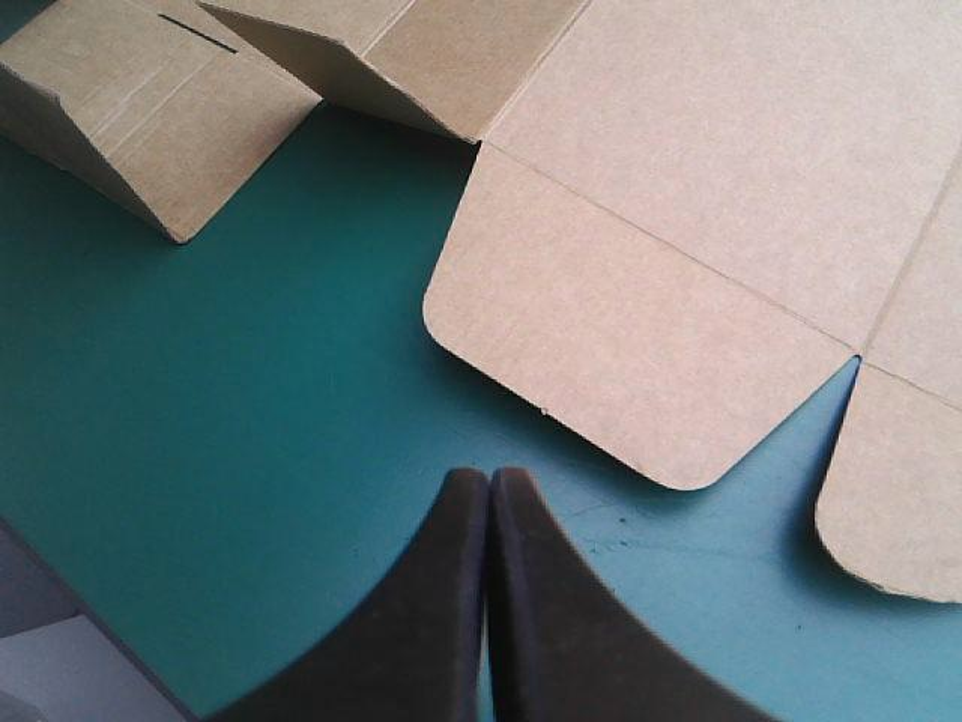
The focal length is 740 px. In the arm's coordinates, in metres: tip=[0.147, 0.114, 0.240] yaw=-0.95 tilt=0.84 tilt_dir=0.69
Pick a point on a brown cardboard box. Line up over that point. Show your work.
Brown cardboard box: pixel (142, 97)
Spot straight below the gripper: (510, 623)
Offset right in the picture ≈ -0.185 m
Offset up in the picture ≈ 0.244 m
Picture right, in the arm's axes = (cos(yaw), sin(yaw)) = (cos(-0.95), sin(-0.95)) = (0.582, -0.813)
Picture up, in the arm's axes = (-sin(yaw), cos(yaw)) = (0.813, 0.582)
Move = offset right × picture right + offset up × picture up = -0.185 × (0.582, -0.813) + 0.244 × (0.813, 0.582) = (0.091, 0.292) m
New position = tip + move = (0.147, 0.114) + (0.091, 0.292) = (0.238, 0.406) m
Distance to move = √(0.091² + 0.292²) = 0.306 m
Lined up to begin with (within 0.02 m)? 0.306 ≥ 0.02, so no
